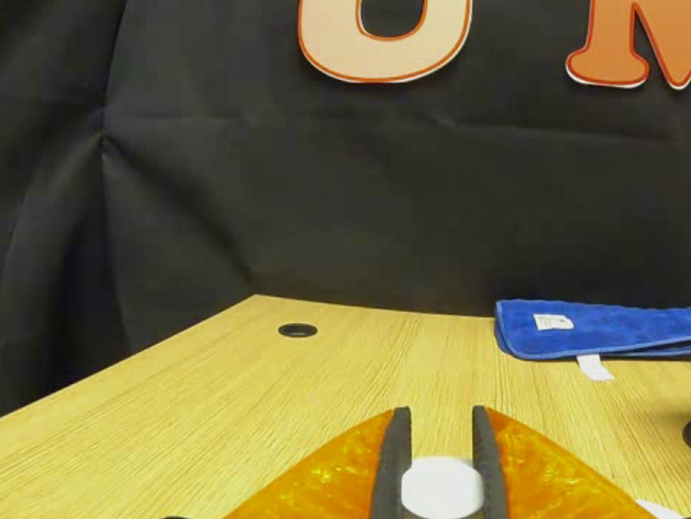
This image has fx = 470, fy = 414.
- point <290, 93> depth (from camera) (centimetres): 69.8
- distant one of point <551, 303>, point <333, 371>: point <551, 303>
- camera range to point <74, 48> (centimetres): 54.9
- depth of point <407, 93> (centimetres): 65.0
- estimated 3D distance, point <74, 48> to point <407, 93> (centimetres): 53.3
